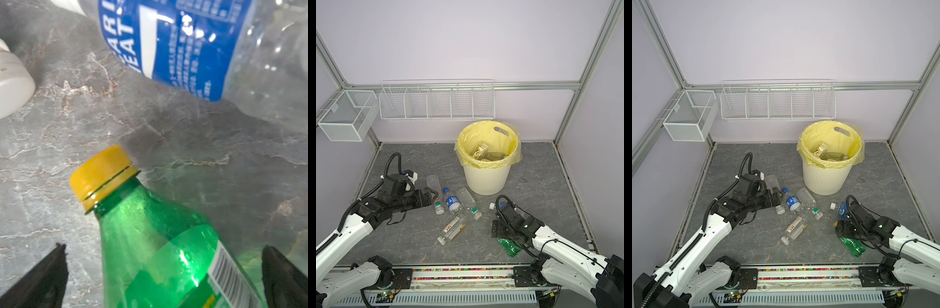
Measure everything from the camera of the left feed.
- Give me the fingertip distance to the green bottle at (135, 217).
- 2.2 centimeters.
